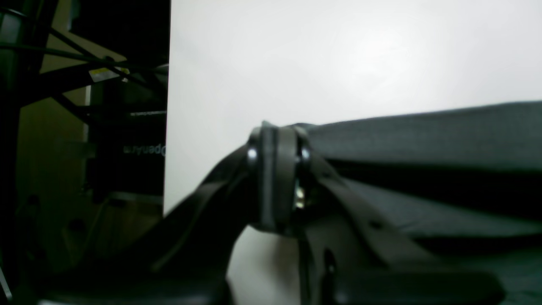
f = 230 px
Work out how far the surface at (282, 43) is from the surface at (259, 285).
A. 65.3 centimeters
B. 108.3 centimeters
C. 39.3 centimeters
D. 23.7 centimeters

D

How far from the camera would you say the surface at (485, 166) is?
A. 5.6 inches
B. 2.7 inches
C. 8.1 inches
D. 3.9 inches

A

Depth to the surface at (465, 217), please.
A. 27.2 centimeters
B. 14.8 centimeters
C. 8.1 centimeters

B

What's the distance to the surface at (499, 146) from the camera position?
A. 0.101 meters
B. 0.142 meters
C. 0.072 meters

B

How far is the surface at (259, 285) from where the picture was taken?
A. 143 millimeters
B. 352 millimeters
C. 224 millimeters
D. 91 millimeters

C

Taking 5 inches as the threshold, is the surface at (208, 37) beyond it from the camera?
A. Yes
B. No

A

